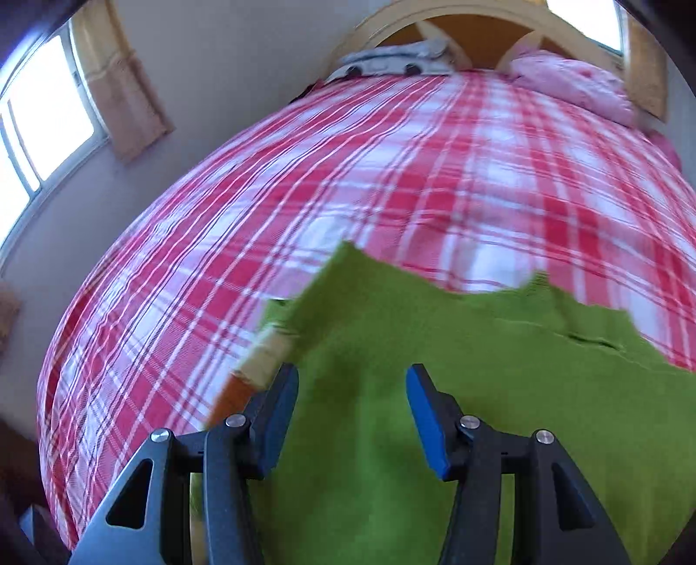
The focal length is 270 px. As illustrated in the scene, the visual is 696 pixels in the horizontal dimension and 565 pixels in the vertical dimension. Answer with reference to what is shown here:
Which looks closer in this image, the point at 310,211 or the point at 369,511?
the point at 369,511

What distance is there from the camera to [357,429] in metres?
0.12

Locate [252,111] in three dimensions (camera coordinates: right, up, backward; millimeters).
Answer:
(-630, 1213, -1326)

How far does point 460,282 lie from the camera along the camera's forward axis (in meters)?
0.19

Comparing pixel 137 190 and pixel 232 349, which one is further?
pixel 137 190

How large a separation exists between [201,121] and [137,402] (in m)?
1.53

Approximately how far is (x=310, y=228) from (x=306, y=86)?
1718 millimetres

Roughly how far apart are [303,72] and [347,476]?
1953mm

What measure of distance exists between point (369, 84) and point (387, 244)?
931mm

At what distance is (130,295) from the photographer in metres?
0.29

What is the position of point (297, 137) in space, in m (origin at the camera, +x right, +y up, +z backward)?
(-0.111, 0.339, -0.477)

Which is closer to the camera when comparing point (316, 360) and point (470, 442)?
point (470, 442)

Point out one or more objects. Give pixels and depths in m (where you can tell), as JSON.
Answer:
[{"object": "green garment", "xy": [478, 370], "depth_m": 0.132}, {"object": "grey patterned pillow", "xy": [391, 60]}, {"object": "pink pillow", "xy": [574, 83]}, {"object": "striped band", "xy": [265, 352]}]

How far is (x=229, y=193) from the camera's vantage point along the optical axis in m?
0.38

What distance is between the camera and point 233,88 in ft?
3.70

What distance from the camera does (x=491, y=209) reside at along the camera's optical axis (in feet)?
0.74

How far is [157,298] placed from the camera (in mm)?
271

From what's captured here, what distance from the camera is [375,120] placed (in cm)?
45.6
